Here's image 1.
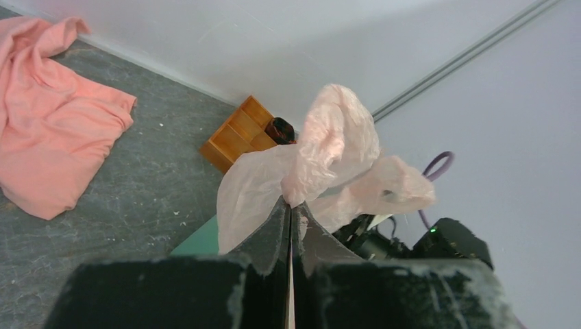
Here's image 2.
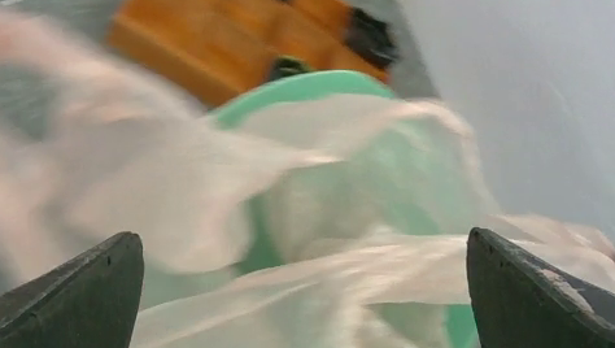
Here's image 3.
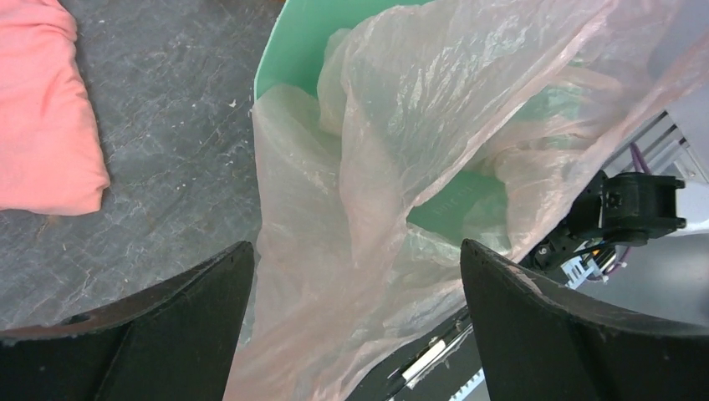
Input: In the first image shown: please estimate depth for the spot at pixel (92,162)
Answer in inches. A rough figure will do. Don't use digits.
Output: nineteen inches
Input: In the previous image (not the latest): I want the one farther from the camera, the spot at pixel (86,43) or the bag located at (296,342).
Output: the spot at pixel (86,43)
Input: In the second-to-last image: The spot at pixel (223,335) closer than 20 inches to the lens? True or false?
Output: true
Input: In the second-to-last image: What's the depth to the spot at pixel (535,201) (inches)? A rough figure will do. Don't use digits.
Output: thirty-four inches
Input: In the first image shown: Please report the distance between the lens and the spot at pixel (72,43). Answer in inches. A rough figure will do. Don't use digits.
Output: twenty-three inches
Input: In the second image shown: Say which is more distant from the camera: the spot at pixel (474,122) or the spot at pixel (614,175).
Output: the spot at pixel (474,122)
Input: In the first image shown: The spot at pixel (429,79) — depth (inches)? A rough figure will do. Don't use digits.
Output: thirty-seven inches
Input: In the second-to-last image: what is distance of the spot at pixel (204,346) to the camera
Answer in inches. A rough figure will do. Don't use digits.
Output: eleven inches
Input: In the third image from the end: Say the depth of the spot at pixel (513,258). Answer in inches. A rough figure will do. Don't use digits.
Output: twenty-seven inches
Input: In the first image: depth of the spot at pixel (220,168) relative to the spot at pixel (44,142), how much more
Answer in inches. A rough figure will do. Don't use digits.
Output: ten inches
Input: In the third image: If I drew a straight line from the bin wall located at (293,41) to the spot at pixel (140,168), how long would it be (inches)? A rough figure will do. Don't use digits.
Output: twelve inches
